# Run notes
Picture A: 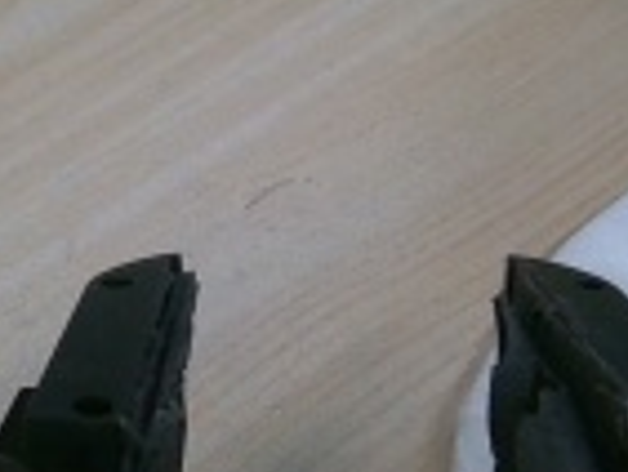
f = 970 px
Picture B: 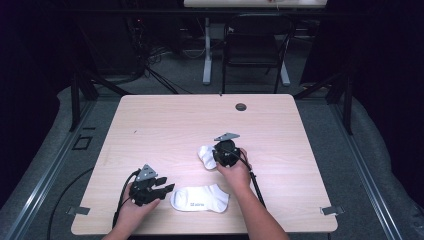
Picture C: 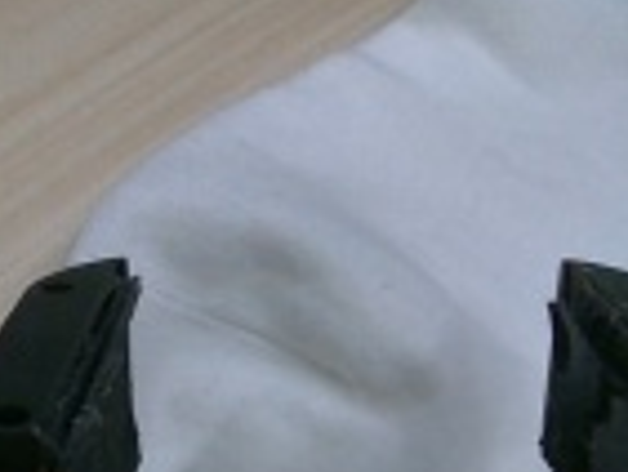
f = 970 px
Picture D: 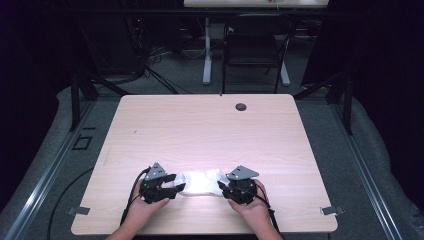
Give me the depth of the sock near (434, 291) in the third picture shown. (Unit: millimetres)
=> 128
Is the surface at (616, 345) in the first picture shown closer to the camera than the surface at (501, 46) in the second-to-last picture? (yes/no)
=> Yes.
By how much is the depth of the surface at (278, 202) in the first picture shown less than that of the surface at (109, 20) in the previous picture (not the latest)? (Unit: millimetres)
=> 26
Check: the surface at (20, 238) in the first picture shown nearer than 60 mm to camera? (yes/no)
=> No.
